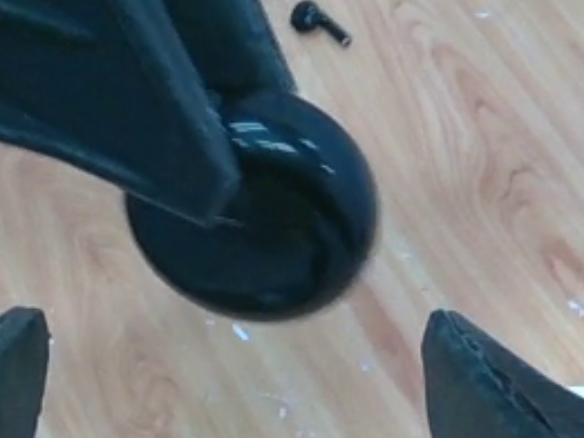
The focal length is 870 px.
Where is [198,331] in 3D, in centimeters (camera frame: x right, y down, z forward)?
(-4.0, 4.8, 36.7)

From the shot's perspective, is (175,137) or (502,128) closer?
(175,137)

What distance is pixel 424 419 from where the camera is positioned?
36.2 cm

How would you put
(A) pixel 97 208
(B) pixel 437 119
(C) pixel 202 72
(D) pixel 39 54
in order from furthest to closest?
(B) pixel 437 119, (A) pixel 97 208, (C) pixel 202 72, (D) pixel 39 54

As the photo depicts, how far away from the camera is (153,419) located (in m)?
0.348

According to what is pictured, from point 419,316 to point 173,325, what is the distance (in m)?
0.107

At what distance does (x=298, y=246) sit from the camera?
15.5 centimetres

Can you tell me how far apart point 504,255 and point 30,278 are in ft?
0.692

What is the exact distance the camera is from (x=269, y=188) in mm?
149

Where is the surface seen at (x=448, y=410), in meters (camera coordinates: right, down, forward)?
(0.023, 0.029, 0.131)

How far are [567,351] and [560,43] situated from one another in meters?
0.170

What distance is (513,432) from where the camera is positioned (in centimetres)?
9.8

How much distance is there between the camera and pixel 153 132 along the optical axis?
0.455 ft

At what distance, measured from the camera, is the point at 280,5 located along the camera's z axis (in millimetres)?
448

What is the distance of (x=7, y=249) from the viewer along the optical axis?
0.372 meters

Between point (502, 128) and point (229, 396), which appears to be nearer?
point (229, 396)

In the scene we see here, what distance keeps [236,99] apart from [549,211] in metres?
0.292

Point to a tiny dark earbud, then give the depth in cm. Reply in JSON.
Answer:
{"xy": [321, 23], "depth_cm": 44.1}
